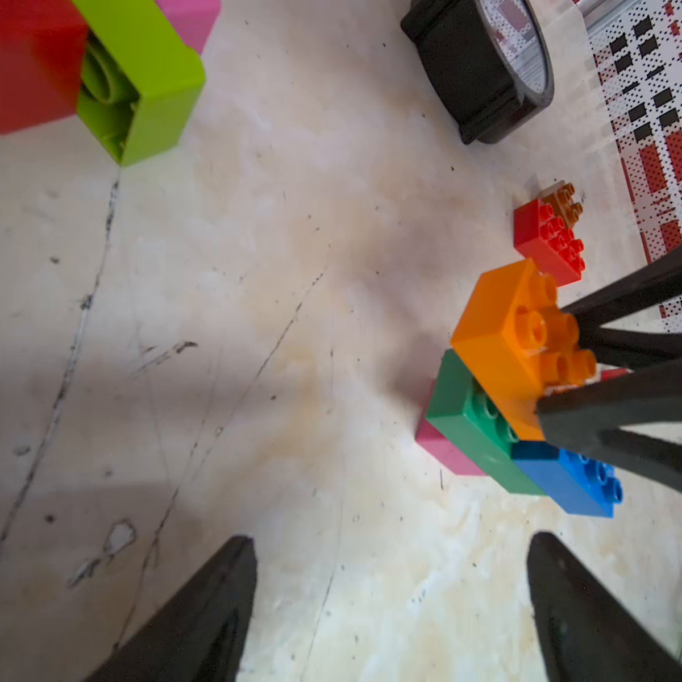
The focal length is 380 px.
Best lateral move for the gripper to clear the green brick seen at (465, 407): left.
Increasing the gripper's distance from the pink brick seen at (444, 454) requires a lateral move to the left.
